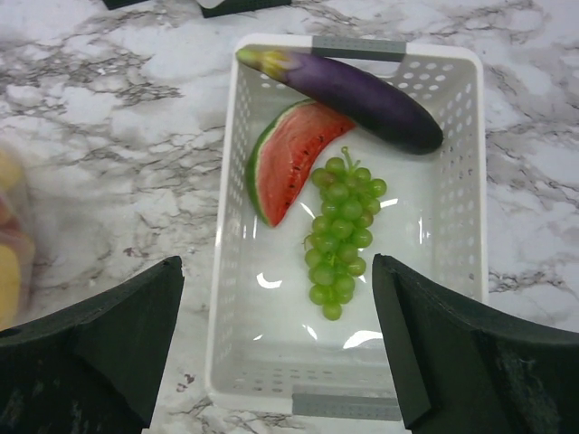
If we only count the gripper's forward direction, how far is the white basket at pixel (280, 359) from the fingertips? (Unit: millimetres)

about 34 mm

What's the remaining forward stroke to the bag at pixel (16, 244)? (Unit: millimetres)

about 102 mm

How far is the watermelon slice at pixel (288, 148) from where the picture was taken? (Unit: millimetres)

about 333 mm

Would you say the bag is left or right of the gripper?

left

